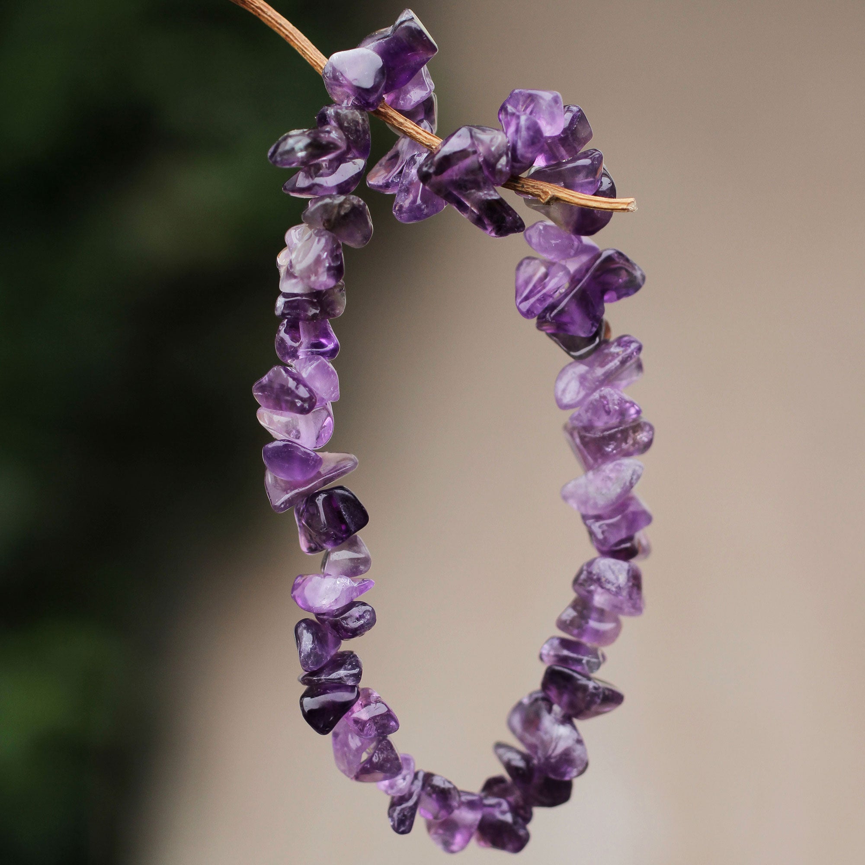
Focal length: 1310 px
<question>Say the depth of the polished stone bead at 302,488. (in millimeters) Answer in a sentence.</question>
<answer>That's 128mm.</answer>
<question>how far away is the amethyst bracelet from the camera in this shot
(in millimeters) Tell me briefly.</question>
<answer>Around 134mm.</answer>
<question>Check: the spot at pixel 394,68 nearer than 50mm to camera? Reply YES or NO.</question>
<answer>NO.</answer>
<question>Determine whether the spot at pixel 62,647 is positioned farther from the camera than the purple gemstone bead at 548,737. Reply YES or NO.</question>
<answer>YES.</answer>
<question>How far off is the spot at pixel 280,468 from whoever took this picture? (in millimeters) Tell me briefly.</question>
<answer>Approximately 127mm.</answer>
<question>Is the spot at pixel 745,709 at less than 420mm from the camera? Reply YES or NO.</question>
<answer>YES.</answer>
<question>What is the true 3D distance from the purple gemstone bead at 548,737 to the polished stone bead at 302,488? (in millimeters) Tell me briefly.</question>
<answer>Around 38mm.</answer>
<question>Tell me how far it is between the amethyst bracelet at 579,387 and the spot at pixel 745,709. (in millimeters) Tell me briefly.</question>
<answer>Approximately 74mm.</answer>
